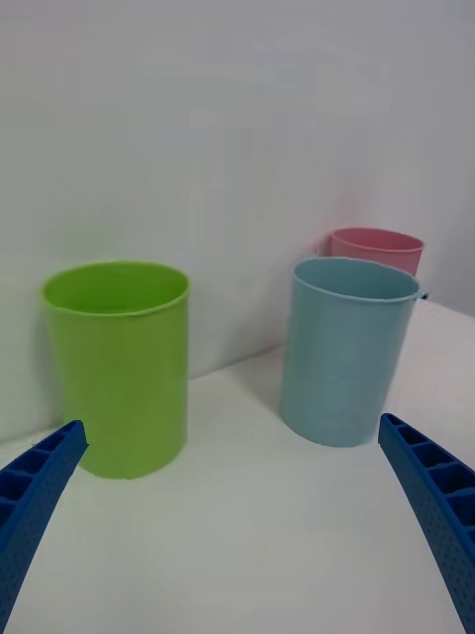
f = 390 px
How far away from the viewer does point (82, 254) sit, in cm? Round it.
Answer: about 48cm
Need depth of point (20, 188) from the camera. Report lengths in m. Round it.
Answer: about 0.42m
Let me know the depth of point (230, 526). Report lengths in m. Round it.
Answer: about 0.42m
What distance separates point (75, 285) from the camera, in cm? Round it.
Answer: about 47cm
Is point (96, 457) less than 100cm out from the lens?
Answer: yes
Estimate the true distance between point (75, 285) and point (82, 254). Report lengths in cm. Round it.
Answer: about 4cm
